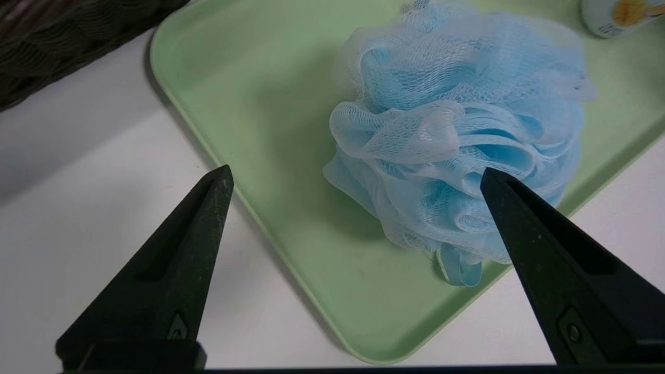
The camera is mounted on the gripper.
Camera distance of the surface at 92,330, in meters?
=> Approximately 0.062 meters.
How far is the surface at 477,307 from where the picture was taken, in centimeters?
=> 24.4 centimeters or so.
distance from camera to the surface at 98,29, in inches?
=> Approximately 7.0 inches.
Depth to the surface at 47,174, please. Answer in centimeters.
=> About 20.3 centimeters from the camera.
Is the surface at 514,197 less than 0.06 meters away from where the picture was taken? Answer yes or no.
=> no
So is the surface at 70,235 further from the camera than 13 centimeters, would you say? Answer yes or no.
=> yes
